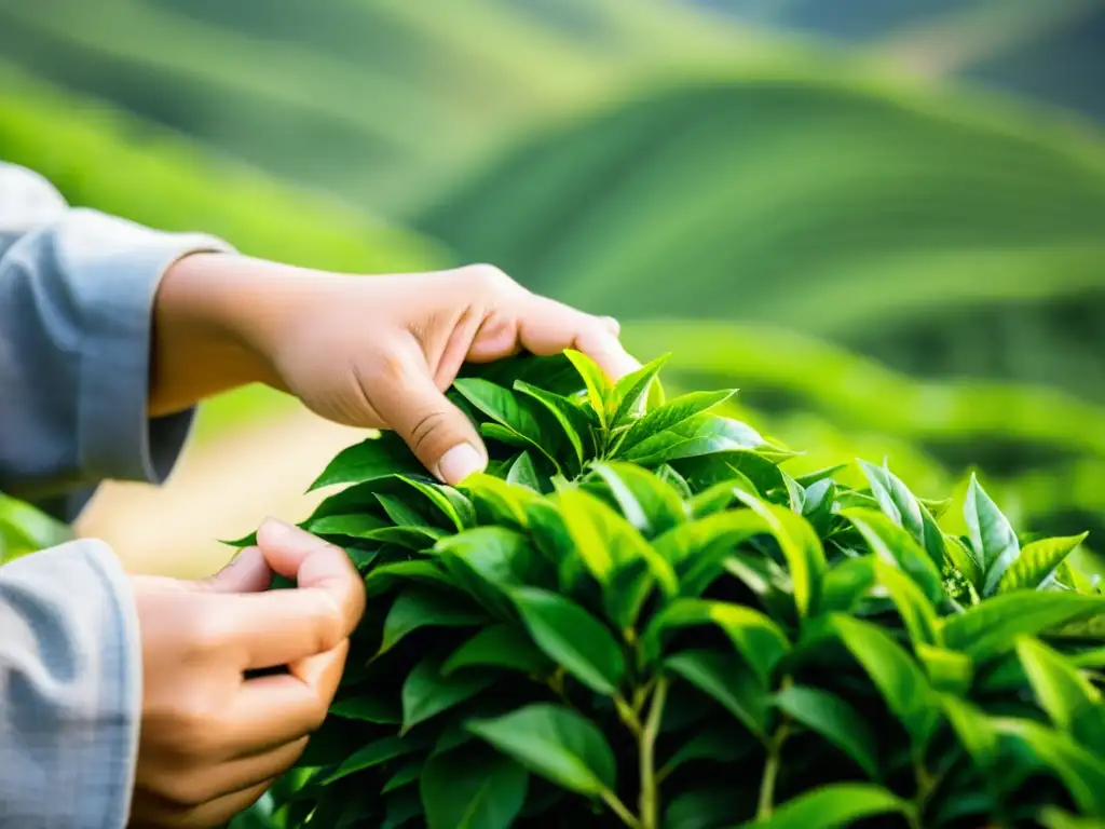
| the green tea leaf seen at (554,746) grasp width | 2.7 cm. |
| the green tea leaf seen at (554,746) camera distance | 60.5 cm. |
